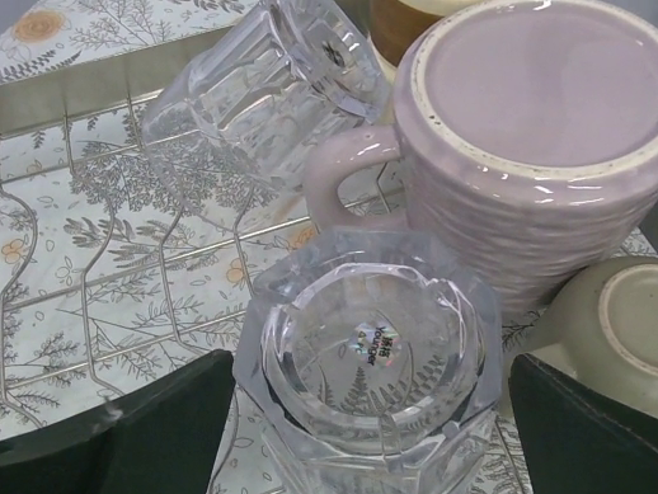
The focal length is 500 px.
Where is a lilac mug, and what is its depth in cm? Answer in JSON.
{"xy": [551, 112], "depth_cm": 15.3}
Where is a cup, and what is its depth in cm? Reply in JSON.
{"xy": [637, 328], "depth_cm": 15.3}
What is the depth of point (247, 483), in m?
0.236
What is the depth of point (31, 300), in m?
0.286
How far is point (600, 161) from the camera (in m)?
0.143
